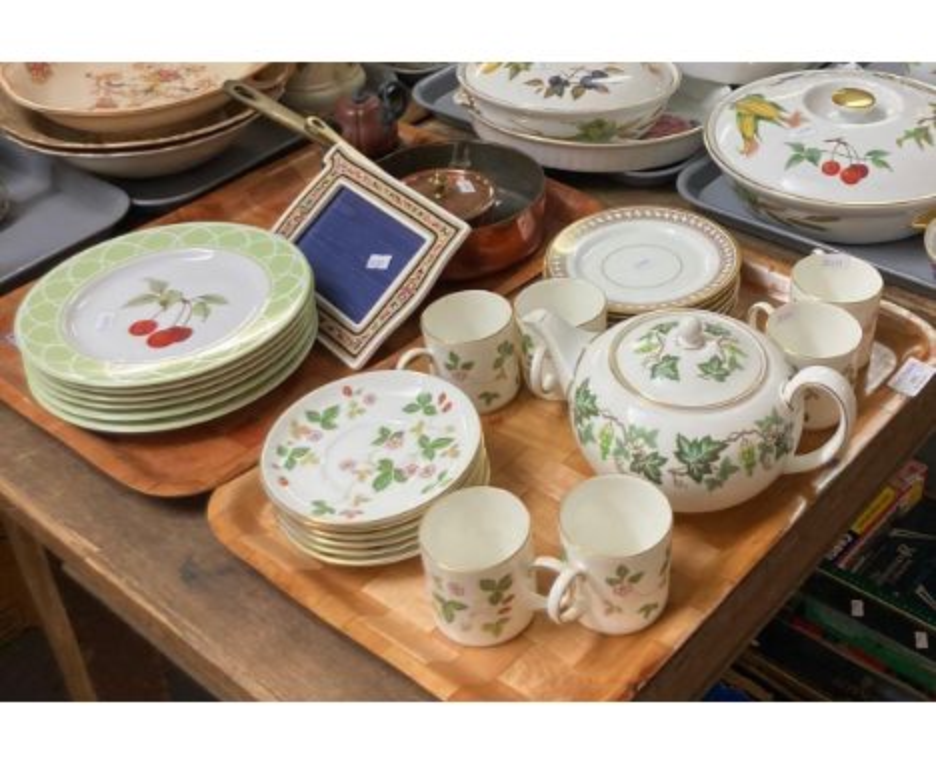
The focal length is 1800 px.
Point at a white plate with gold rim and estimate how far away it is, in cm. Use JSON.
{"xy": [371, 447], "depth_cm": 135.5}
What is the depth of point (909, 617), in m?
1.642
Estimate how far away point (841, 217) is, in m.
1.505
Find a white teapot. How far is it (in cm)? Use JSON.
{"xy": [689, 403], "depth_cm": 126.7}
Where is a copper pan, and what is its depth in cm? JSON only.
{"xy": [503, 217], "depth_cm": 160.3}
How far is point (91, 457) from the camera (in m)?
1.393
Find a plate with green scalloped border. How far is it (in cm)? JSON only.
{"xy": [163, 307], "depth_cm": 147.8}
